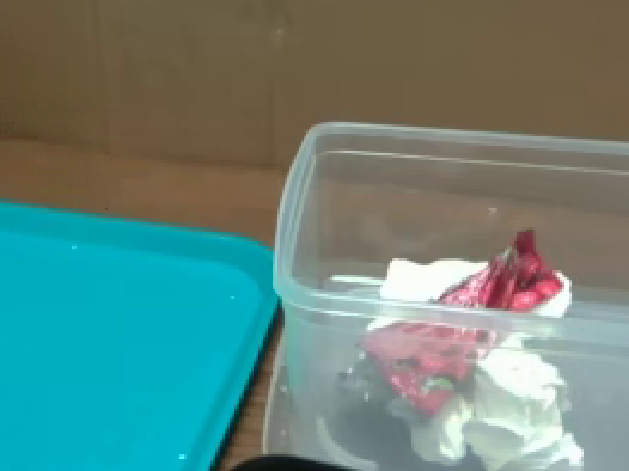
what is distance of the spot at (431,431) to the camera
I need it in cm. Answer in JSON.
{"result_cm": 31.9}
what depth is the spot at (422,285) at
I need it in cm. Answer in JSON.
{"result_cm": 43.6}
How far is the spot at (34,429) from where the picture was taken (cm)? Answer in JSON.
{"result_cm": 35.7}
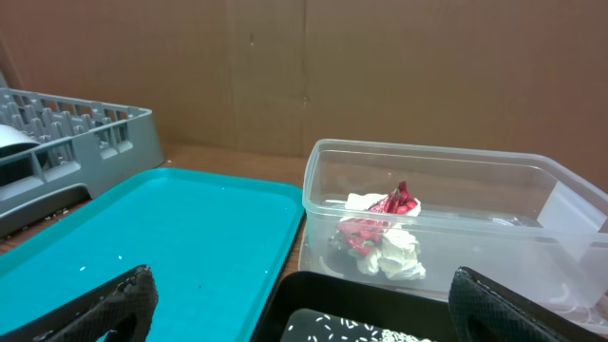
what is distance of the spot at (65,239) to the camera
I need it in cm. Answer in JSON.
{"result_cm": 38.4}
what depth is the spot at (76,329) at
I need it in cm. Answer in JSON.
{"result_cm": 6.3}
How far is the spot at (44,259) from where the picture was taken (cm)? Answer in JSON.
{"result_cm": 35.2}
